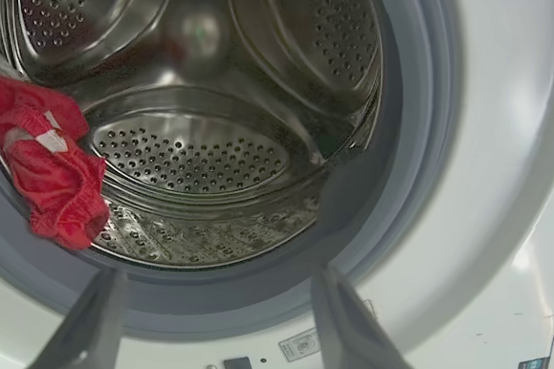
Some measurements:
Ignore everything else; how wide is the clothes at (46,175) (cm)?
Roughly 6.3 cm.
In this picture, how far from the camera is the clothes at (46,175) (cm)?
Somewhere near 39.3 cm.
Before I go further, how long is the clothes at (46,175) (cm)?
Estimated 16.2 cm.
